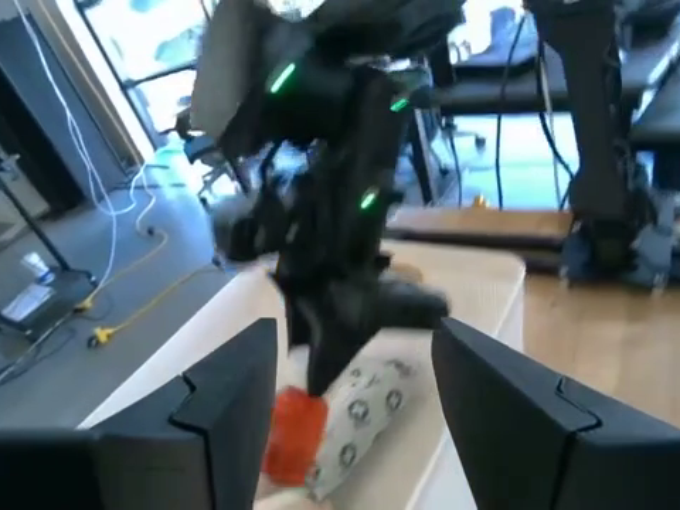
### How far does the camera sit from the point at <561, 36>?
Its depth is about 47.5 centimetres.

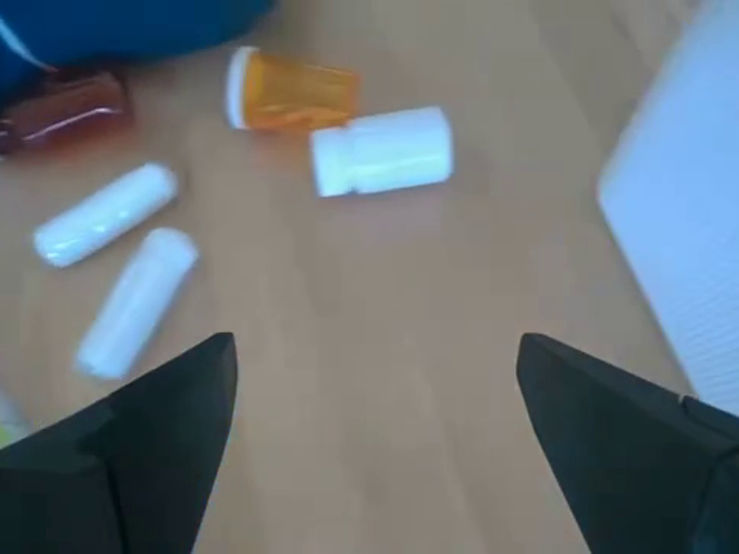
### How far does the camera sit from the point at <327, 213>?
Its depth is about 28.3 centimetres.

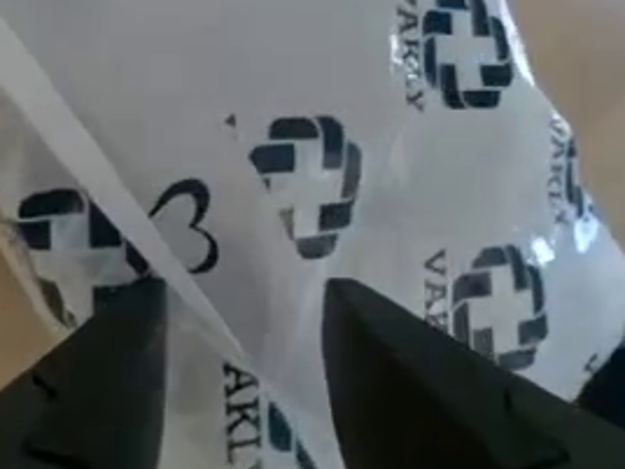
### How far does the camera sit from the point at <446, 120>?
Its depth is about 14.1 centimetres.

